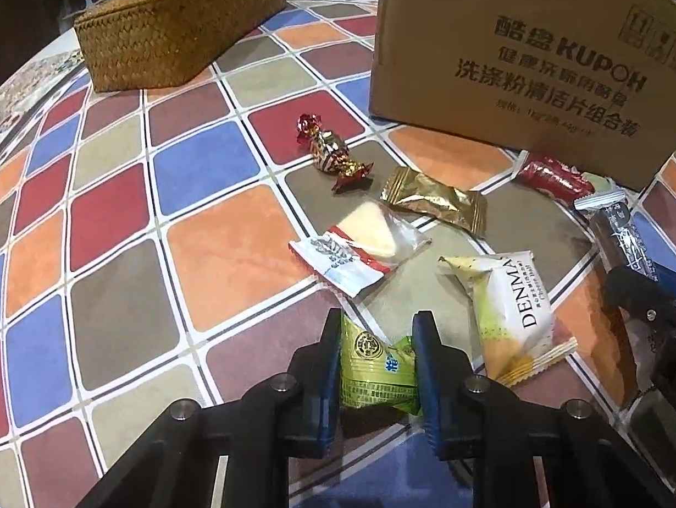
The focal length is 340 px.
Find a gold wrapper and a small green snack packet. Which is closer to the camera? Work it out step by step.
Gold wrapper: at (435, 202), depth ≈ 17.3 cm
Small green snack packet: at (376, 369), depth ≈ 9.8 cm
Compare the depths: 9.8 < 17.3
Closer to the camera: small green snack packet
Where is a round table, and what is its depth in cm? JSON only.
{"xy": [108, 212], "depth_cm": 16.5}
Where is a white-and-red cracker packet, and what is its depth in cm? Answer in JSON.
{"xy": [361, 245], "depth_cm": 15.6}
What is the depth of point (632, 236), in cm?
13.6
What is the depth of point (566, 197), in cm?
19.0
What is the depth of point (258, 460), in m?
0.051
